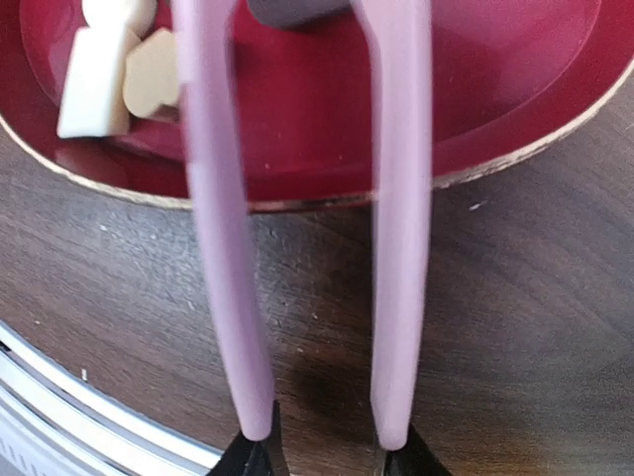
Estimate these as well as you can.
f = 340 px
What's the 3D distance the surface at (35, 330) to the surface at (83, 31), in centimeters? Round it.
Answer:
Around 13 centimeters.
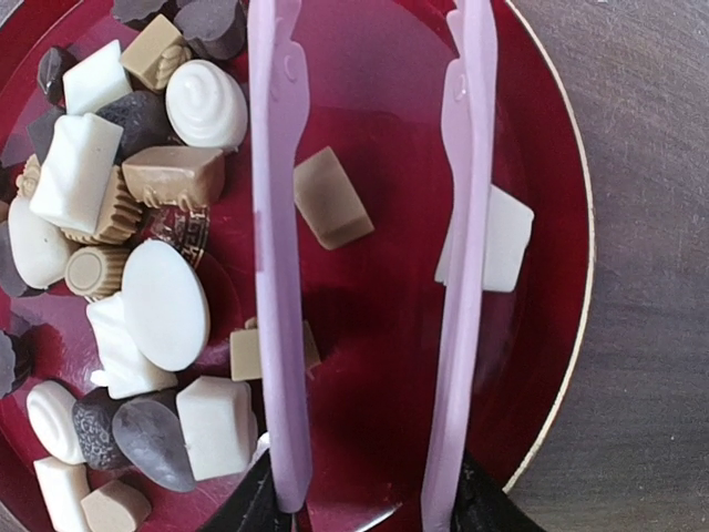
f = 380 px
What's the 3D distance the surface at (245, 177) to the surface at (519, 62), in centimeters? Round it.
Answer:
Around 10 centimeters.
